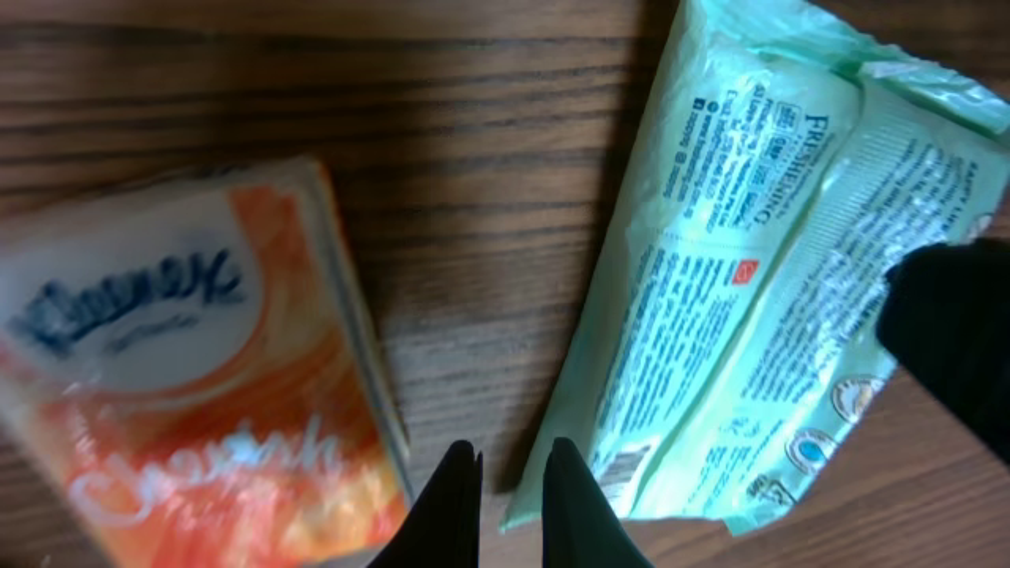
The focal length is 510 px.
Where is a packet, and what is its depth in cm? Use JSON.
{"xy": [818, 160], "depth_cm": 8.7}
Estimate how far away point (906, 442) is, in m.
0.176
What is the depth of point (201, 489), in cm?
8.5
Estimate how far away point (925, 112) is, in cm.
8.8
